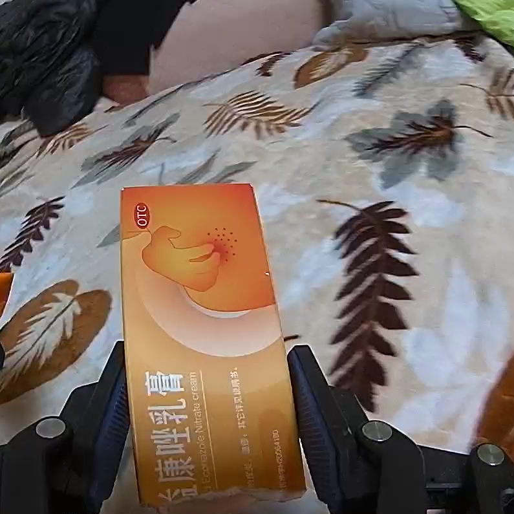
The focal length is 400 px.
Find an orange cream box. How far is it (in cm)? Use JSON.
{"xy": [204, 350], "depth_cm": 10.3}
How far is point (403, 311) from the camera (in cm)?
21.8
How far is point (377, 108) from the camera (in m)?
0.393
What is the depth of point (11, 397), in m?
0.262
